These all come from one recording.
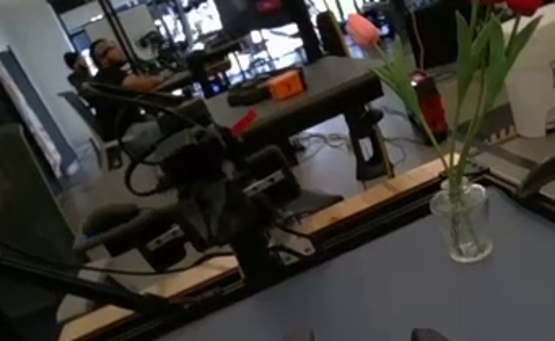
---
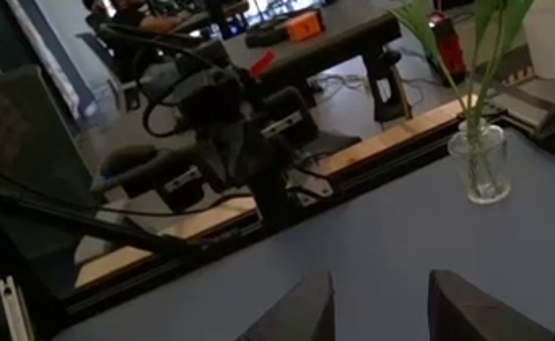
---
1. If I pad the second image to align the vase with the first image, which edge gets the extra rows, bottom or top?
top
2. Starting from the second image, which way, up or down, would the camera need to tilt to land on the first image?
up
